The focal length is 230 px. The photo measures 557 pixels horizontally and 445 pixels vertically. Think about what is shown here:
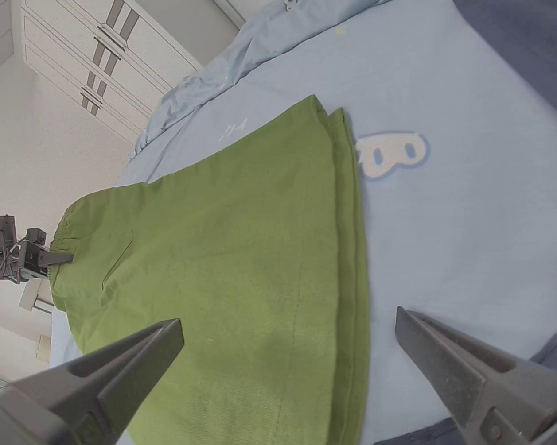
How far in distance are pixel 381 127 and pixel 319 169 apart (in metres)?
0.05

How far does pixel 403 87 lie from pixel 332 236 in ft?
0.43

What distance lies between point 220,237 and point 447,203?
0.474 feet

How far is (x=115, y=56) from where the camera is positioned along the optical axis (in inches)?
42.40

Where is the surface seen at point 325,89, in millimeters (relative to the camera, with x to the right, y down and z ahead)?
(47, -134, 207)

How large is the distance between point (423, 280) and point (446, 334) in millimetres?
27

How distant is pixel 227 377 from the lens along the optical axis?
98mm

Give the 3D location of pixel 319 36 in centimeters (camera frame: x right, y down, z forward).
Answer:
(6.9, -31.1, 31.3)

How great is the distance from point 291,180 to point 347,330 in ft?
0.33

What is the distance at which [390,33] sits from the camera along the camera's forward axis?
190 millimetres

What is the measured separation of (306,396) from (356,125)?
0.16m

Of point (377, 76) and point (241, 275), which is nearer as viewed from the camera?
point (241, 275)

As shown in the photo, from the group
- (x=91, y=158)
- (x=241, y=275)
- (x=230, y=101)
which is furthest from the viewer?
(x=91, y=158)

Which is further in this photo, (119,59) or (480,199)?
(119,59)

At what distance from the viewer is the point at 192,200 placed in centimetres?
22.8

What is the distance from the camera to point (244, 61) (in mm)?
425

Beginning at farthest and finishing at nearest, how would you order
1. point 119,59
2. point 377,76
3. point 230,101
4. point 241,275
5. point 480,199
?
point 119,59 → point 230,101 → point 377,76 → point 241,275 → point 480,199

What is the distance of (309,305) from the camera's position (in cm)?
10.1

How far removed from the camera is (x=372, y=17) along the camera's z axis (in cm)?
24.1

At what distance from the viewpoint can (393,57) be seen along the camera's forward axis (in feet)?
0.55

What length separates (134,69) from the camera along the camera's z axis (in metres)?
1.17

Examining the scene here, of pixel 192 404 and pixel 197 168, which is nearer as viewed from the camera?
pixel 192 404

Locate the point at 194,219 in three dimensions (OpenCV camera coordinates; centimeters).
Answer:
(-7.5, -0.2, 19.9)
